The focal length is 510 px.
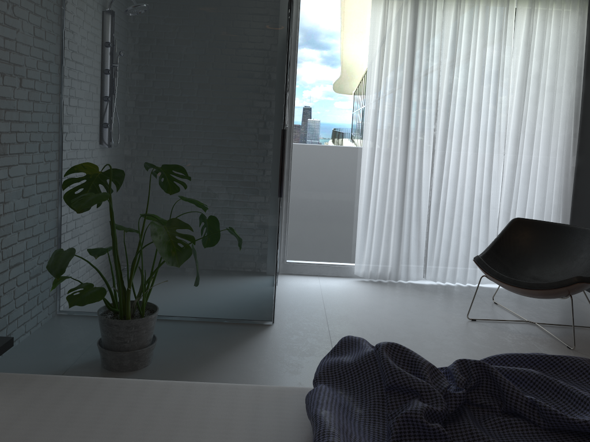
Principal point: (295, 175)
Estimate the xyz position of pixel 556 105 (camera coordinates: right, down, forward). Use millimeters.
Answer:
(2243, -600, 4358)

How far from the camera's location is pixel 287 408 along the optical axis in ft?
4.91

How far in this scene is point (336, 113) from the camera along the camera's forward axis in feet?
14.6

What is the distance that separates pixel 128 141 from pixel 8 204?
0.80m

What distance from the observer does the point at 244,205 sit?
128 inches

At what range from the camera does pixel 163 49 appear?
316 cm

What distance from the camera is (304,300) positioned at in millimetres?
3833

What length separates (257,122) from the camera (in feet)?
10.5

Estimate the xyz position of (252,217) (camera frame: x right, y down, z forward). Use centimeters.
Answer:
(-27, 27, 325)

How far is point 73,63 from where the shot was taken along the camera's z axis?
3.16m

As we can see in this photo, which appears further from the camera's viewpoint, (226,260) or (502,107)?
(502,107)

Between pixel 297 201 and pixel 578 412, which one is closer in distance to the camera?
pixel 578 412

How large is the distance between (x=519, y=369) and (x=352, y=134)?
3.18 m

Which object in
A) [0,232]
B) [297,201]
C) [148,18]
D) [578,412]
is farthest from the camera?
[297,201]

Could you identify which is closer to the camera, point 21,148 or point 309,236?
point 21,148

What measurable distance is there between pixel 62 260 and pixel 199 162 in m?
1.14

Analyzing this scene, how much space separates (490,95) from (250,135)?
2.31m

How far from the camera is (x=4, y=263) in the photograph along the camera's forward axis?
104 inches

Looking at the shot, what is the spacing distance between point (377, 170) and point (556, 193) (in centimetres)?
157

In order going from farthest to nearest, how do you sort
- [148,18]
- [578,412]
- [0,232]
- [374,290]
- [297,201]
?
1. [297,201]
2. [374,290]
3. [148,18]
4. [0,232]
5. [578,412]

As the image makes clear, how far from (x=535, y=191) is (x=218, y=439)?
3.85 metres

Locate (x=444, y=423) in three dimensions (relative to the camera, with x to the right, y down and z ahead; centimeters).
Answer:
(39, 64, 132)

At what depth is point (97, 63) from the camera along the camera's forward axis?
3.17m
